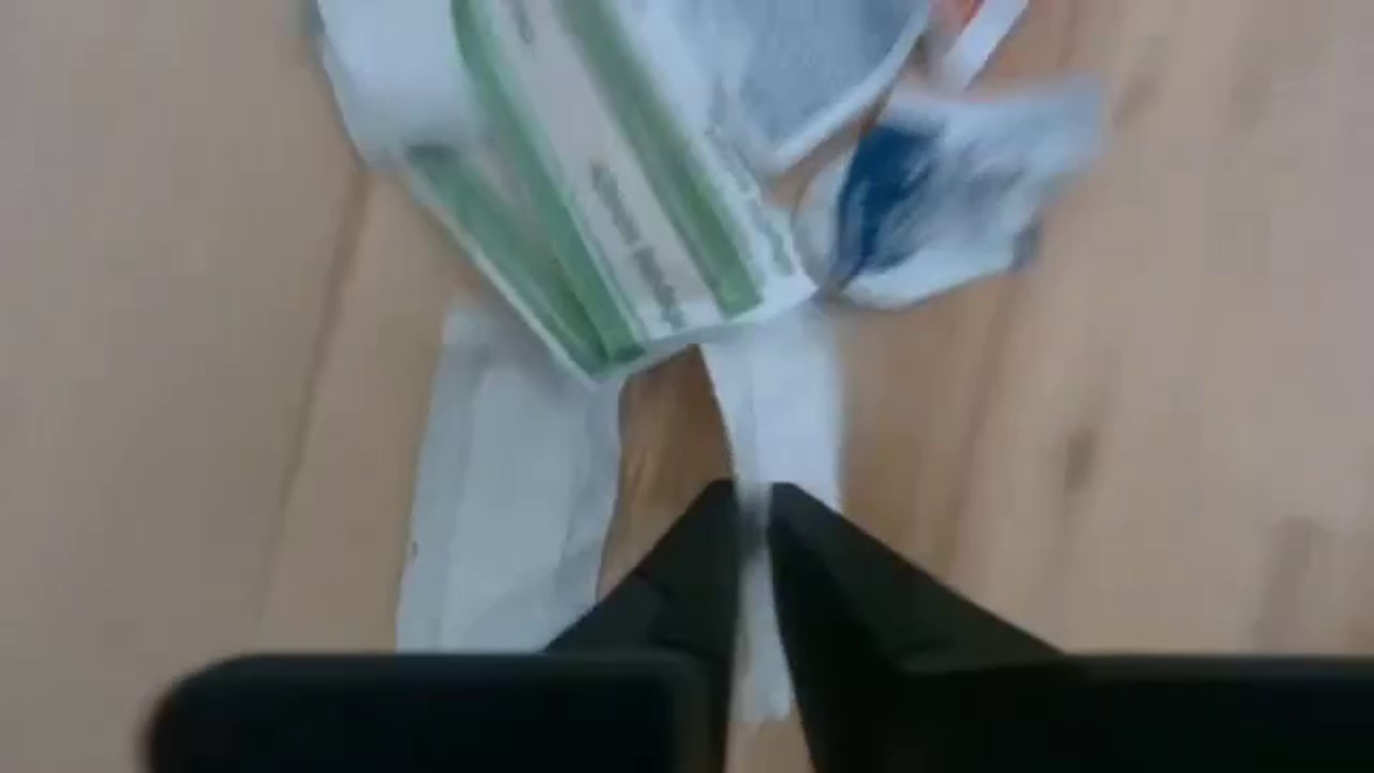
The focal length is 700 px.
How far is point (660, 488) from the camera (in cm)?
12.4
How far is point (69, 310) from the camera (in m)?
0.110
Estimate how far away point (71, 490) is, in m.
0.110
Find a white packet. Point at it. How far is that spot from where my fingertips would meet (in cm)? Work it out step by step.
Where the fingertips would meet: at (753, 508), depth ~ 10.9 cm
White packet: at (917, 215), depth ~ 13.0 cm
Ahead = object depth - fingertip depth = 13.0 - 10.9 = 2.1 cm
Right of the fingertips ~ 3.3 cm
Down from the fingertips ~ -5.1 cm
Straight-line distance = sqrt(ahead**2 + right**2 + down**2) = sqrt(2.1**2 + 3.3**2 + (-5.1)**2) = 6.4 cm
